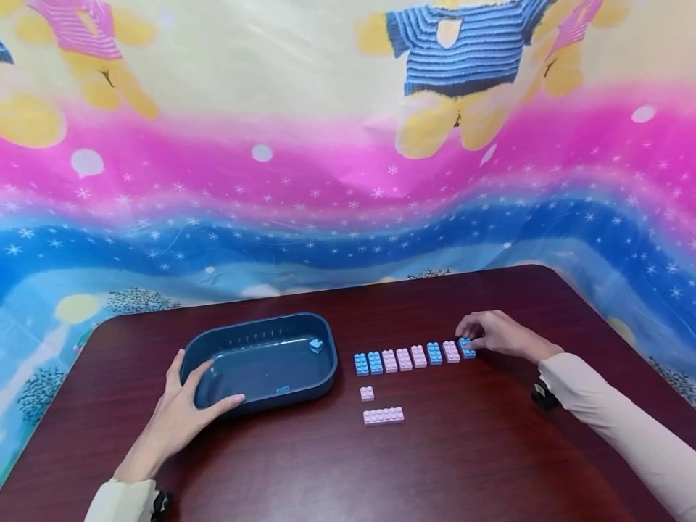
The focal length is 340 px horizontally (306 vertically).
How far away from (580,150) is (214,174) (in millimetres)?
611

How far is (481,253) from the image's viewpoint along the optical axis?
752 mm

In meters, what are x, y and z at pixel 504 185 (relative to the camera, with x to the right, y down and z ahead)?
(0.293, -0.158, 0.639)

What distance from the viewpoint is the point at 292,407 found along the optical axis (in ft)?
1.766

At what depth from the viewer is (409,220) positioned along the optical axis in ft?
1.929

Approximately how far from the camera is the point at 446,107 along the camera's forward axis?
17.47 inches

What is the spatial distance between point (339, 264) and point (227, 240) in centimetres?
21.4

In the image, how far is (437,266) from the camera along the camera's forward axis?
0.765m

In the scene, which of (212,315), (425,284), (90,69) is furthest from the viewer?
(425,284)

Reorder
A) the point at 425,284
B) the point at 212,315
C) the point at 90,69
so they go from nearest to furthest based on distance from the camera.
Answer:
the point at 90,69
the point at 212,315
the point at 425,284

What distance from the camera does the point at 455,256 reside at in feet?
2.479

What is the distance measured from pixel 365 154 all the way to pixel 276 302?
429mm

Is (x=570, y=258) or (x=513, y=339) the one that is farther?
(x=570, y=258)

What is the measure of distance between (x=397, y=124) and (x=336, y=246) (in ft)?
0.817

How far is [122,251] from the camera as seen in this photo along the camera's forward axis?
22.64 inches

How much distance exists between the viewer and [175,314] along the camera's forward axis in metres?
0.721

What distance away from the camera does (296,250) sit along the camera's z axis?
627 mm

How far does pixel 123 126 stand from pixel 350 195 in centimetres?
32.9

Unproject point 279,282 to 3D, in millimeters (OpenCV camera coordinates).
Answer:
(-143, 51, 713)

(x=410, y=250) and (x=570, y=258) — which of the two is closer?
(x=410, y=250)

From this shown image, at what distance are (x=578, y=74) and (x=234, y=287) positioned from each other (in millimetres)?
708

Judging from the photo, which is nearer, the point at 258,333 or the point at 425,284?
the point at 258,333

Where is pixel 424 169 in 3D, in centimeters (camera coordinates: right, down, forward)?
(11.1, -14.9, 49.7)
